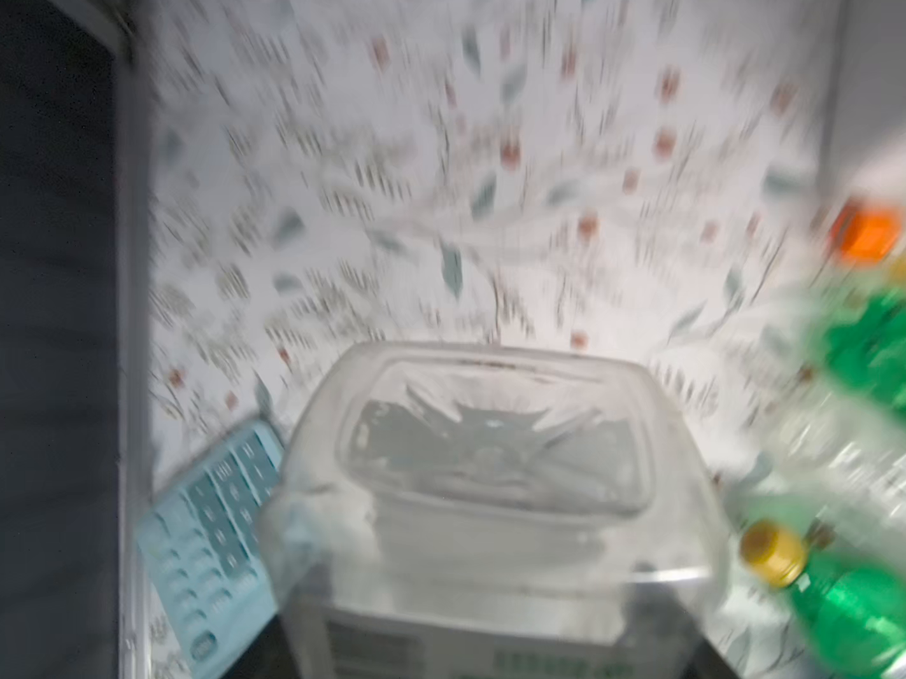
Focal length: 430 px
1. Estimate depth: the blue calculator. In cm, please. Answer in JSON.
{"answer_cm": 28.8}
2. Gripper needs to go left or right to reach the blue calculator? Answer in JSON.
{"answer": "left"}
